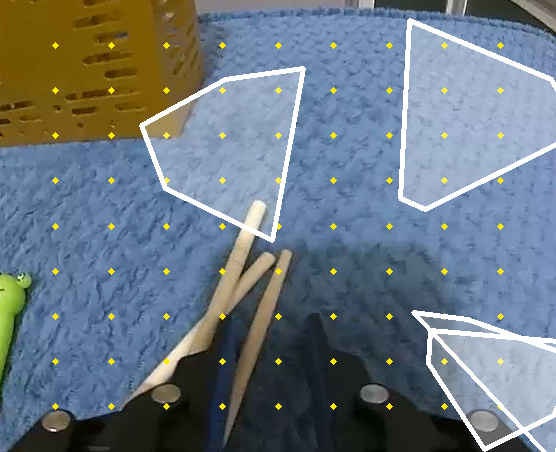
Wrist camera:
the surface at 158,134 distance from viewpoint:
193 mm
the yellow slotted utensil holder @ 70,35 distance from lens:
143 mm
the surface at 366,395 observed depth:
75 mm
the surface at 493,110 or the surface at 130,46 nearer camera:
the surface at 130,46
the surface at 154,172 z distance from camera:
177 mm
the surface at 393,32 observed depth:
280 mm
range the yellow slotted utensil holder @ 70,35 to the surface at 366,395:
193 mm
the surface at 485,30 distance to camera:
294 mm
